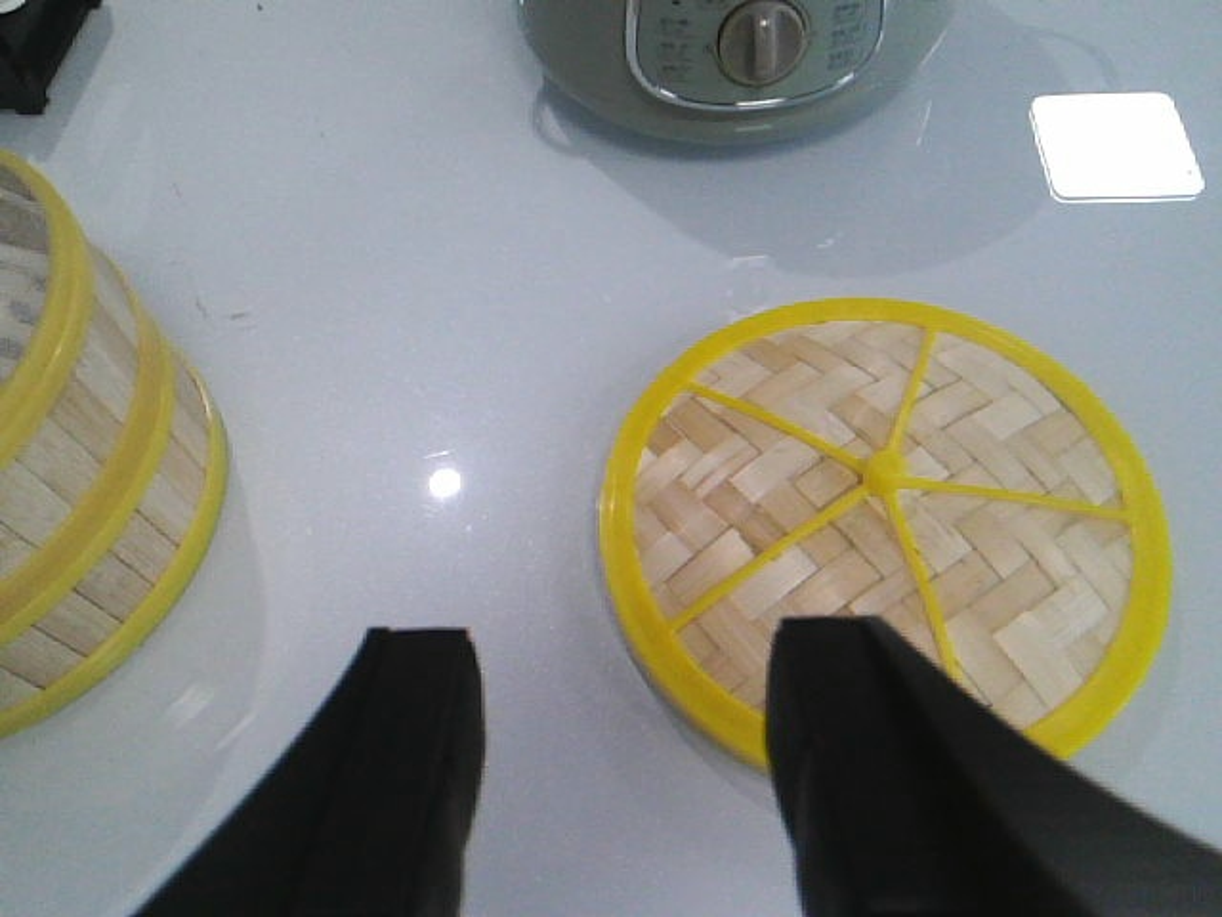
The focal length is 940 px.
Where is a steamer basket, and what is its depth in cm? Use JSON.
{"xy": [111, 438], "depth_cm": 34.7}
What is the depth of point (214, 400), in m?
0.453
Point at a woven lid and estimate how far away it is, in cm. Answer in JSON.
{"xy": [888, 459], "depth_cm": 36.5}
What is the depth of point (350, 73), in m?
0.579
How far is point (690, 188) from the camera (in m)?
0.508
